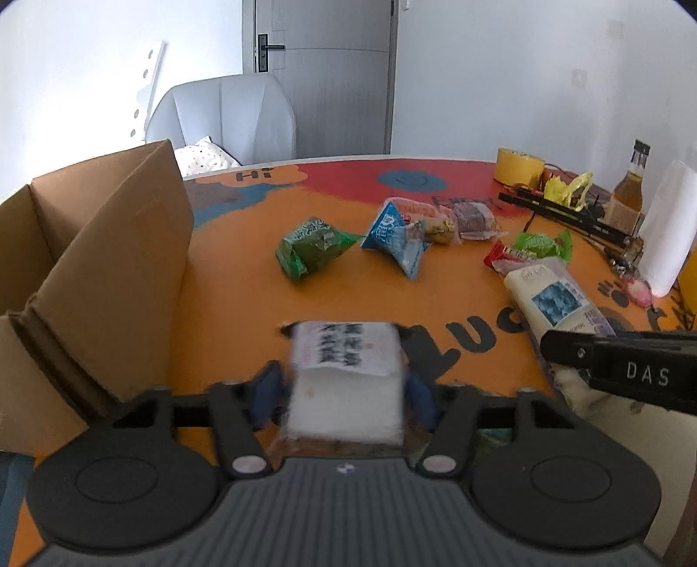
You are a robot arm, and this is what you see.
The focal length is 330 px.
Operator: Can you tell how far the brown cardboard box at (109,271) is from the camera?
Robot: 4.2 in
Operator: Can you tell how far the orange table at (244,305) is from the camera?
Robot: 8.5 in
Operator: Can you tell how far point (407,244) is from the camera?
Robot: 9.4 in
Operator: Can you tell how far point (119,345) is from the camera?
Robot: 4.1 in
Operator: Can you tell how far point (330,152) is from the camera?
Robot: 75.0 in
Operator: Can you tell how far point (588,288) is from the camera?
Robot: 9.4 in
